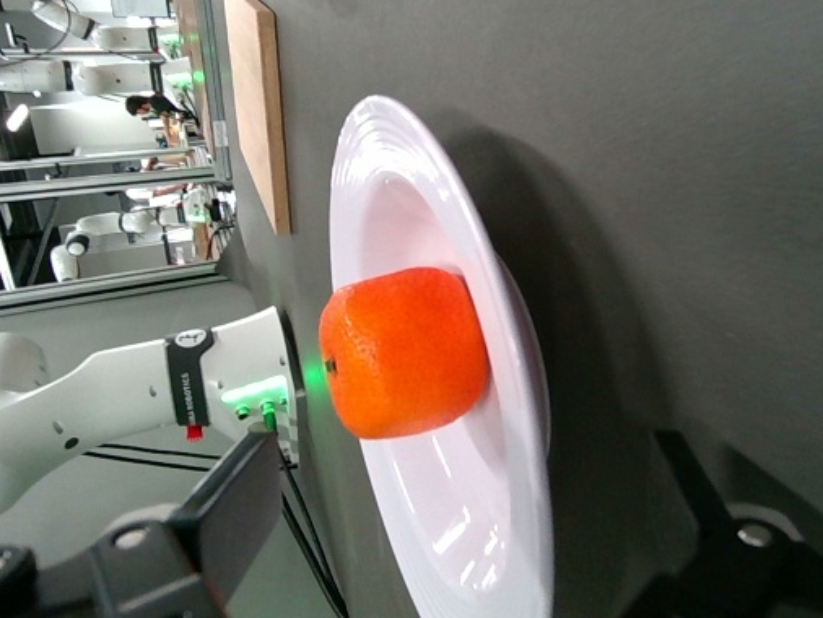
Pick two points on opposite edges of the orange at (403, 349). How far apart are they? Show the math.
True span ~ 6.0 cm
Edge pixels: (385, 275), (424, 432)
Span in the image = sqrt((424 - 385)**2 + (432 - 275)**2) = 162 px
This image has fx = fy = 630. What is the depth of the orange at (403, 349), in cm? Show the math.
Distance from the camera = focal length * true span / span in the image = 630 * 6.0 / 162 = 23.3 cm
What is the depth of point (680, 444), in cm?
13.7
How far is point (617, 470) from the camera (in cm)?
17.5
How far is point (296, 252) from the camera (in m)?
0.665
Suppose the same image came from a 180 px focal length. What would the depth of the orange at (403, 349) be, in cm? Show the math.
Distance from the camera = focal length * true span / span in the image = 180 * 6.0 / 162 = 6.7 cm
